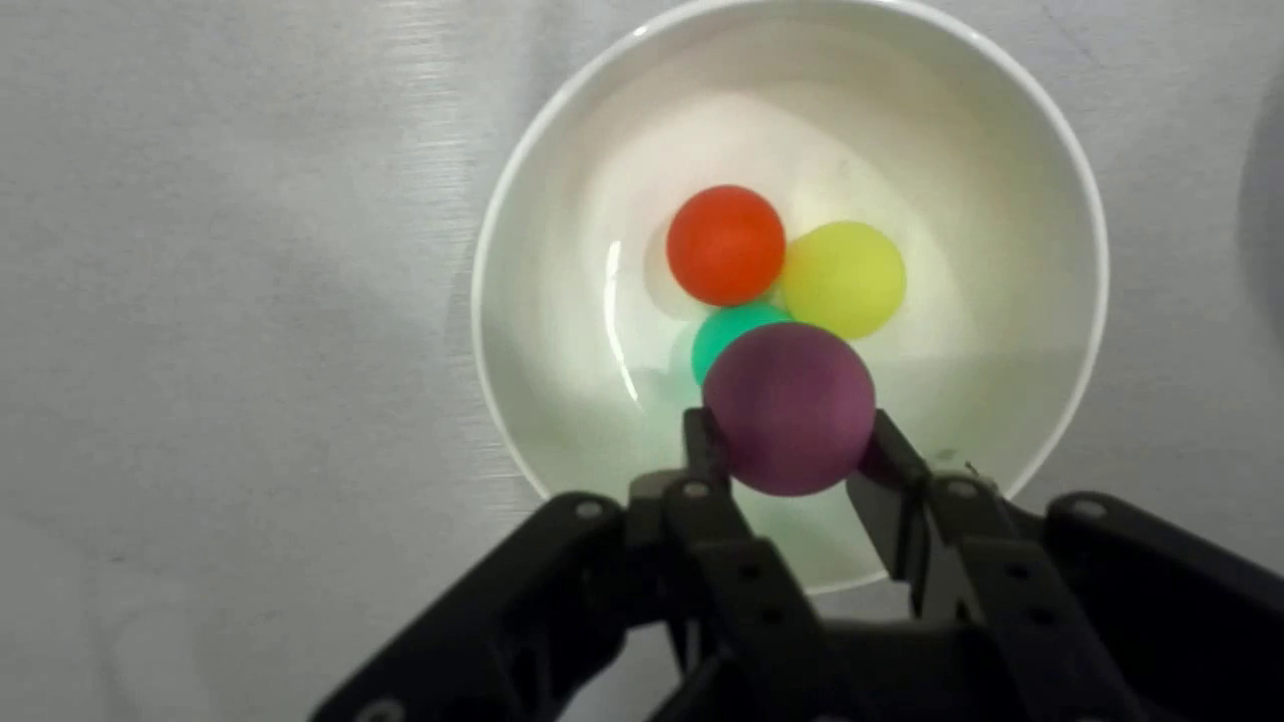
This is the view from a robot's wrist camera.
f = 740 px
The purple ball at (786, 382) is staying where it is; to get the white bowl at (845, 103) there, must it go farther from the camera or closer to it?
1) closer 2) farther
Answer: 1) closer
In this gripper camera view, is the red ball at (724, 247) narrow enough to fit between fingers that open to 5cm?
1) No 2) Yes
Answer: 2) Yes
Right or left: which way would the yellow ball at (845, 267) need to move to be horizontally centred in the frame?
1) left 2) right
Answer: 1) left
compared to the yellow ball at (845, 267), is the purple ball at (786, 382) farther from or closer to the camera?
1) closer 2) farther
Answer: 1) closer
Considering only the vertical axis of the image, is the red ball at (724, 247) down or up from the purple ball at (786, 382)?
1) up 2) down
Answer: 1) up
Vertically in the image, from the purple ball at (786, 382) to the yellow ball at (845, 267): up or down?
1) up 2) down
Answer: 1) up
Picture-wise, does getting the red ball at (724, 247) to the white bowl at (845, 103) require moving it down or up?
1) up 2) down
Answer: 1) up
